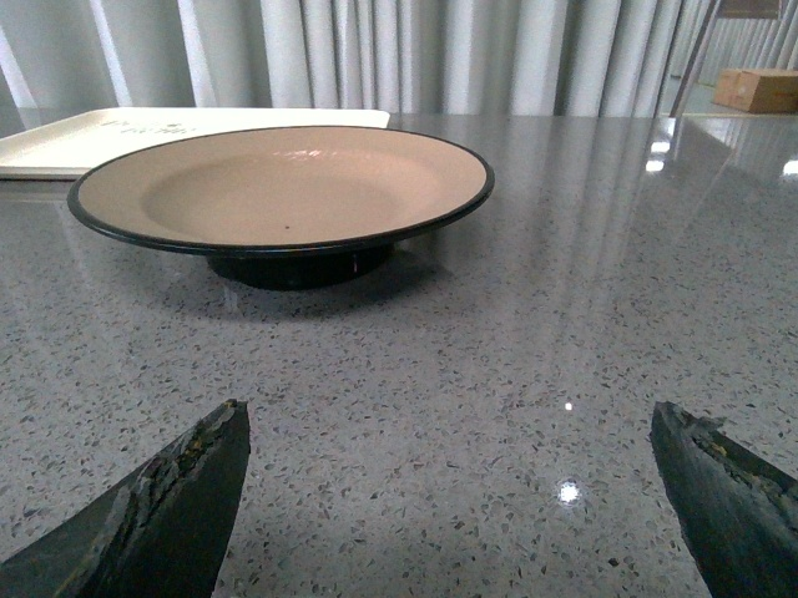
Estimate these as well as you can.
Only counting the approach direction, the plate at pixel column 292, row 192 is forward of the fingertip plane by 25cm.
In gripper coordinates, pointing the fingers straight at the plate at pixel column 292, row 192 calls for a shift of 8cm to the left and 3cm down.
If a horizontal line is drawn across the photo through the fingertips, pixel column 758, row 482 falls below it.
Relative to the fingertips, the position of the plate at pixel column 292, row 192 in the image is higher.
